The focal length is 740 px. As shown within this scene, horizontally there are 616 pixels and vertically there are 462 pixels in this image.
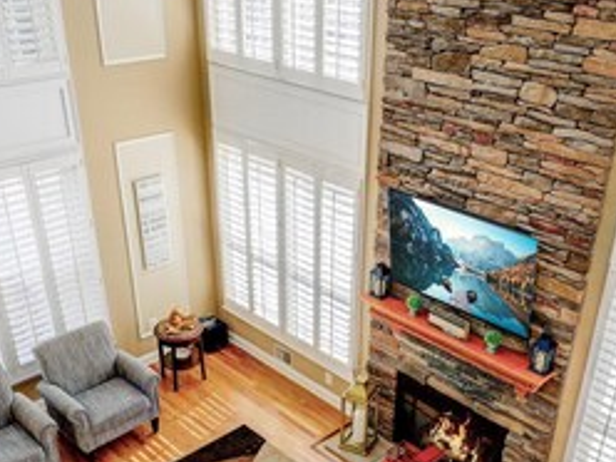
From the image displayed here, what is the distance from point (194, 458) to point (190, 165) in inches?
117

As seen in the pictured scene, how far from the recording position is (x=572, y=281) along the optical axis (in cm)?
501

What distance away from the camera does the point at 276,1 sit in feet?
21.7

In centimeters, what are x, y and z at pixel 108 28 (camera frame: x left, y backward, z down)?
(172, -692, -172)

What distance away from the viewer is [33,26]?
21.4ft

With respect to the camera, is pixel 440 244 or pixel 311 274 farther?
pixel 311 274

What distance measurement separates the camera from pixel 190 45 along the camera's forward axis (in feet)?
24.6

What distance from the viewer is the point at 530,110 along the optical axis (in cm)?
500

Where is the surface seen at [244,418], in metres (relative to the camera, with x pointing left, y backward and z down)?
(0.61, -7.18, 1.87)

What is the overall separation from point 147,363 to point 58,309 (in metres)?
1.28

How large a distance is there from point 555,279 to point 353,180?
2025mm

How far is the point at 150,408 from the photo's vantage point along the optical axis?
22.3ft

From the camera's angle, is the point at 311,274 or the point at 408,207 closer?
the point at 408,207

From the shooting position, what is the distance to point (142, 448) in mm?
6799

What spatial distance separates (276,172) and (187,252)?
1.63 metres

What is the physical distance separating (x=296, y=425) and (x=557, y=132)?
12.4 ft

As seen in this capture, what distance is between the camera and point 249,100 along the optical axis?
715 centimetres

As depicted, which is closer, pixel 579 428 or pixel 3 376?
pixel 579 428

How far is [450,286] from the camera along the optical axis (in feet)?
18.9

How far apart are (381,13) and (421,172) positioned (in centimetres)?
122

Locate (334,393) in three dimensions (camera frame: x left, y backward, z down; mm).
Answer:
(-276, -7362, 1668)
